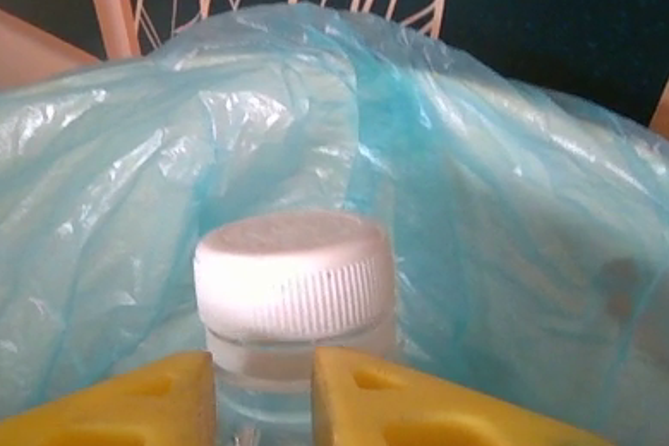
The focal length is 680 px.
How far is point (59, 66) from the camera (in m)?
0.57
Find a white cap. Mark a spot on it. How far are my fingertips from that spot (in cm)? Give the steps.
Where the fingertips would meet: pixel (261, 384), depth: about 9.3 cm
White cap: pixel (297, 278), depth: about 9.8 cm
Ahead = object depth - fingertip depth = 9.8 - 9.3 = 0.5 cm
Right of the fingertips: about 0.5 cm
Down from the fingertips: about -1.4 cm
Distance = sqrt(ahead^2 + right^2 + down^2) = sqrt(0.5^2 + 0.5^2 + (-1.4)^2) = 1.6 cm
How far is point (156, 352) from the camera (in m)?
0.21
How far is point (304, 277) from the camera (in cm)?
9.8
